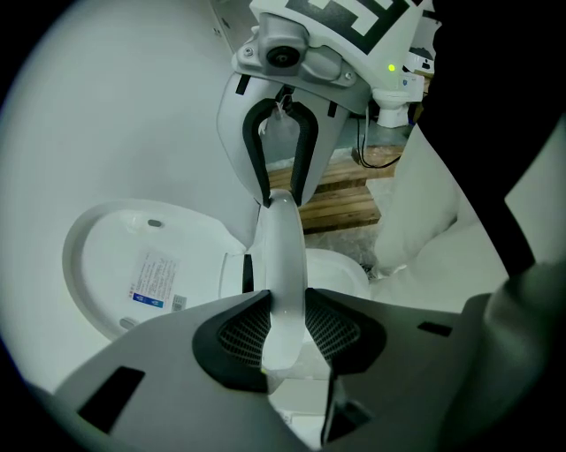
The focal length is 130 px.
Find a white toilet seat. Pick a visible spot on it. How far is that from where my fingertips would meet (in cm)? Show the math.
Where the fingertips would meet: at (293, 286), depth: about 11.0 cm
White toilet seat: at (285, 257), depth: about 10.1 cm
Forward = object depth - fingertip depth = 10.1 - 11.0 = -0.9 cm
Right of the fingertips: about -0.7 cm
Down from the fingertips: about -2.9 cm
Distance = sqrt(forward^2 + right^2 + down^2) = sqrt((-0.9)^2 + (-0.7)^2 + (-2.9)^2) = 3.1 cm
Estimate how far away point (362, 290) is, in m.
0.465
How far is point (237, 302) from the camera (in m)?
0.073
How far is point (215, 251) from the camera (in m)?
0.469
